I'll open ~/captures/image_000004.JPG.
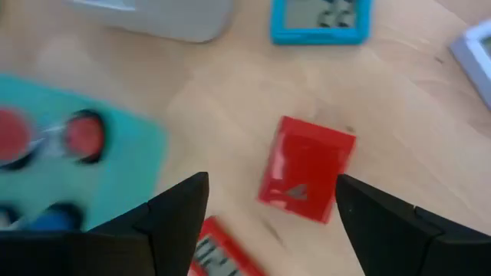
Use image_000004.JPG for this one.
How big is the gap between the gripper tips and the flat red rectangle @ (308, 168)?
~0.045 m
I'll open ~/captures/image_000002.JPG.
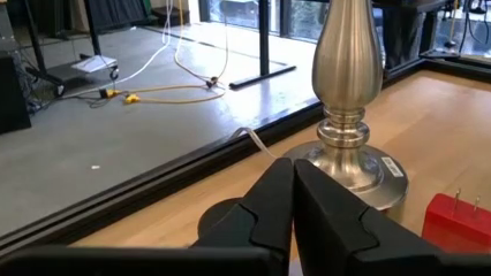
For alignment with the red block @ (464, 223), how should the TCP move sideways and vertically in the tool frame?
right: 0.137 m and down: 0.110 m
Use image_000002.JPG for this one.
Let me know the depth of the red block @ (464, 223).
~0.261 m
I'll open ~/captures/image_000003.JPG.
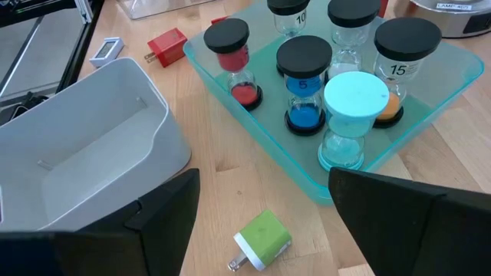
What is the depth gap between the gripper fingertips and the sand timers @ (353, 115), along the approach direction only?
~0.068 m
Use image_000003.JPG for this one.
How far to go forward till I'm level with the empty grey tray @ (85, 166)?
~0.191 m
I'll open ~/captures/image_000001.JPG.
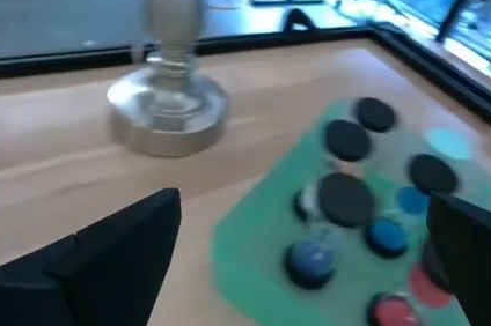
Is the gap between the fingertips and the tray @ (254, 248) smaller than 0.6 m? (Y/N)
Y
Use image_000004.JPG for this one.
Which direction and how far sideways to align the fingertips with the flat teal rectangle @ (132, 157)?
left: 0.104 m
